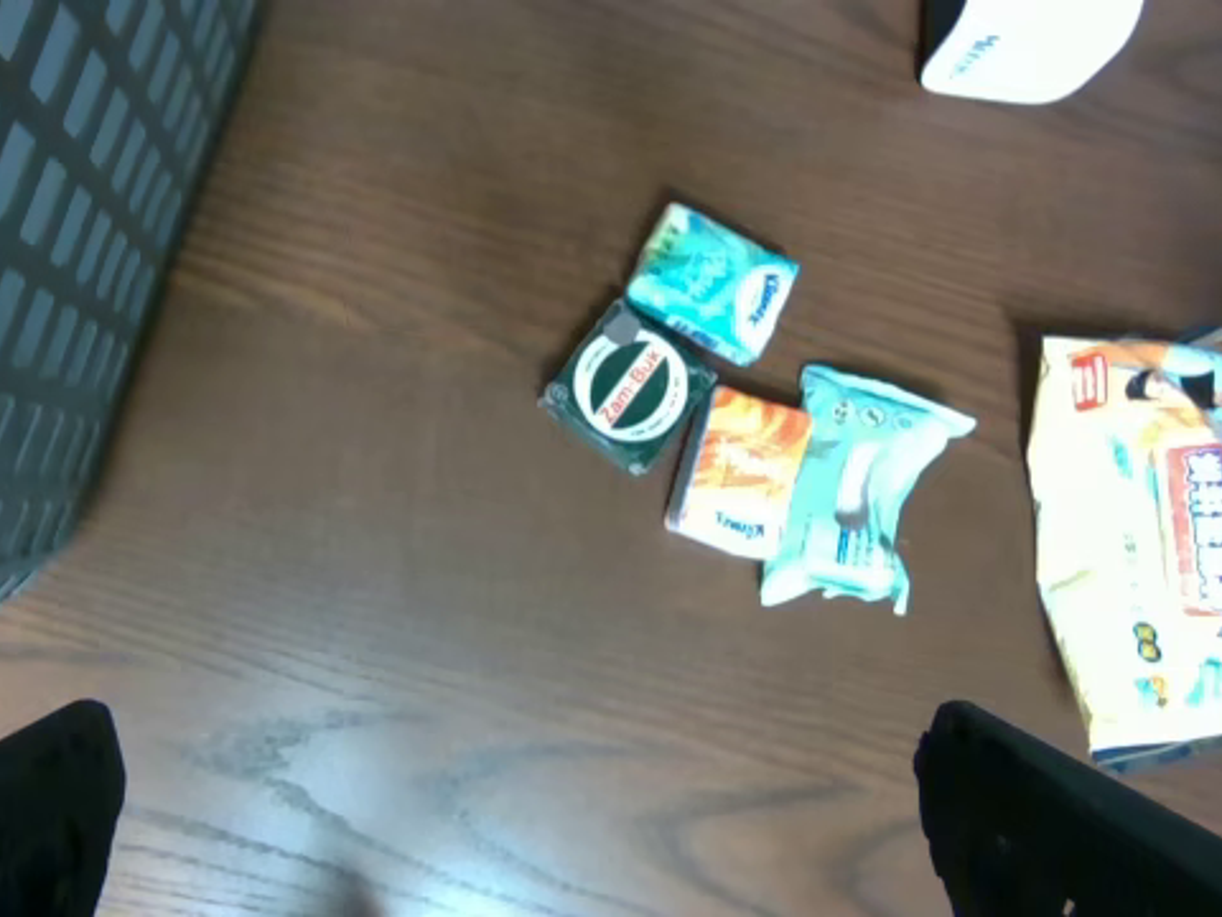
- To get the pale mint soft plastic packet at (882, 431) more centred, should the arm rotate the camera a bit left?
- No.
- To carry the pale mint soft plastic packet at (882, 431) over to the green packet at (627, 390), should the arm head toward the left side of the frame?
- Yes.
